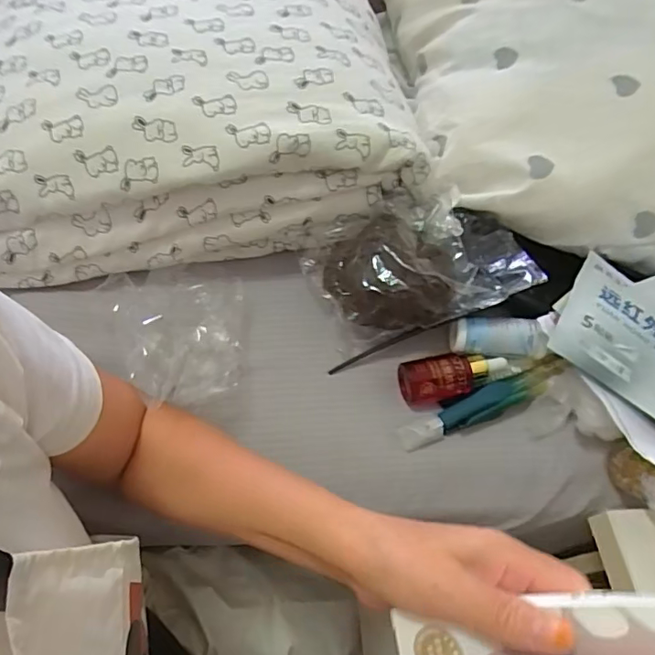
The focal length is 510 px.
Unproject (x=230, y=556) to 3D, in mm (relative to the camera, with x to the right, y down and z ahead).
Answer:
(-103, 242, 515)

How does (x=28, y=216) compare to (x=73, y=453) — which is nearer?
(x=73, y=453)

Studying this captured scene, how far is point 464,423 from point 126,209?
32.8cm

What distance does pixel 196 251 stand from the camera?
1.470 ft

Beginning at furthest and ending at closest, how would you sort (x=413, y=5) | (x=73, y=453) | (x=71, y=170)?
(x=413, y=5), (x=71, y=170), (x=73, y=453)

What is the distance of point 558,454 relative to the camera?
1.445 ft

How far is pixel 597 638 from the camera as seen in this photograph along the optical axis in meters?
0.223

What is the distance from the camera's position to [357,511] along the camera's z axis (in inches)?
11.52

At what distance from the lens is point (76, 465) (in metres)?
0.344

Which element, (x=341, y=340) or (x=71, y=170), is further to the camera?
(x=341, y=340)

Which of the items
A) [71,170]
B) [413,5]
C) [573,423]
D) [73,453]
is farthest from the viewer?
[413,5]

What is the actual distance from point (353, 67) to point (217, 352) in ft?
0.883

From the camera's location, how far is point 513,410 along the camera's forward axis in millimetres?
446

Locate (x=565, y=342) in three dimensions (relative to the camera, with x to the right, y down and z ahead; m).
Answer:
(0.179, 0.013, 0.410)

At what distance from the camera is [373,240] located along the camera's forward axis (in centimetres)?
42.8

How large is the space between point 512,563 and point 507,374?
8.89 inches

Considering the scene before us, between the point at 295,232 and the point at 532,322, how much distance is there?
0.219 m

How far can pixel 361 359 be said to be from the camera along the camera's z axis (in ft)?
1.491

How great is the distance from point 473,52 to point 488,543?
0.446 meters

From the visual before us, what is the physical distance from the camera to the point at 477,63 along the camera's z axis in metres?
0.509

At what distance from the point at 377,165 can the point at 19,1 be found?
0.373 m

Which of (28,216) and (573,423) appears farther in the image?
(573,423)

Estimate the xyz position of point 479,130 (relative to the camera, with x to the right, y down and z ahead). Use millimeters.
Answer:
(132, -173, 482)
